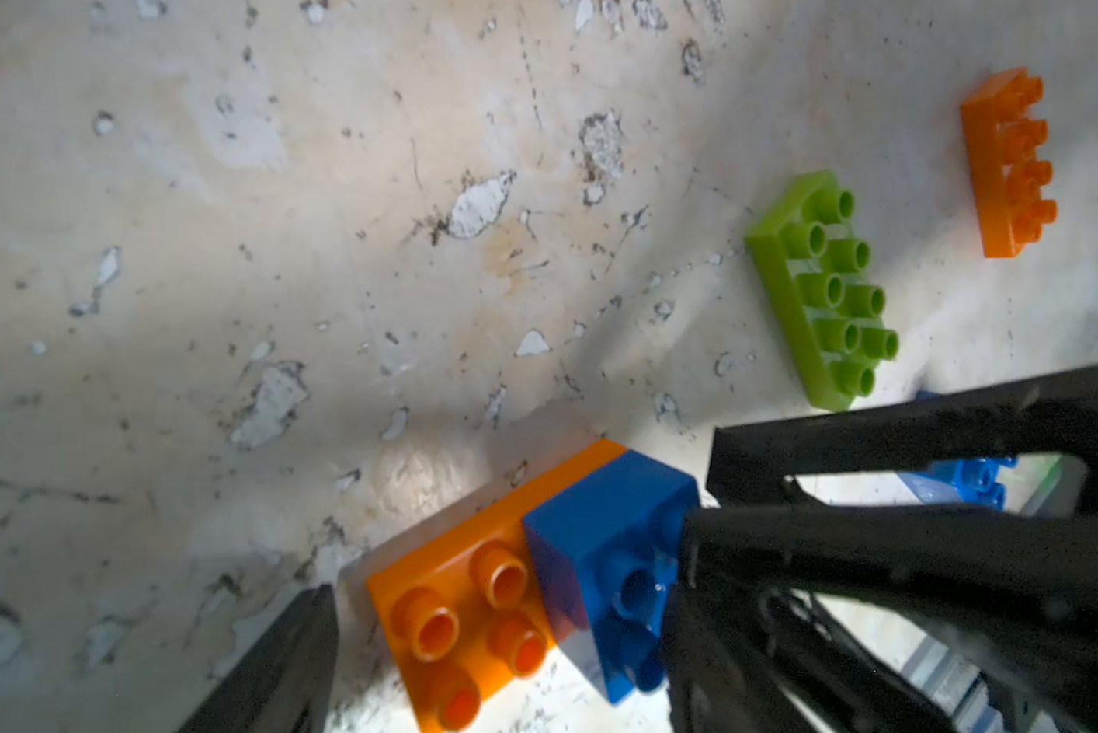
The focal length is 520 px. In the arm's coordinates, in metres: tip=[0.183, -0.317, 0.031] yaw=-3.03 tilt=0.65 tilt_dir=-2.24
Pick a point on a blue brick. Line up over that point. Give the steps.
Blue brick: at (609, 535)
Going straight down, the gripper lands at: (485, 592)
Gap right in the image ≈ 0.020 m
Gap up in the image ≈ 0.013 m
Image right, in the arm's axes = (cos(yaw), sin(yaw)) = (cos(-3.03), sin(-3.03)) = (-0.994, -0.111)
Image up, in the arm's axes = (-sin(yaw), cos(yaw)) = (0.111, -0.994)
Move = gap right × image right + gap up × image up = 0.020 × (-0.994, -0.111) + 0.013 × (0.111, -0.994) = (-0.018, -0.015) m
Target = tip + move = (0.183, -0.317) + (-0.018, -0.015) = (0.165, -0.332) m
Distance to move = √((-0.018)² + (-0.015)²) = 0.023 m
Lined up already (within 0.02 m)? 0.023 ≥ 0.02, so no
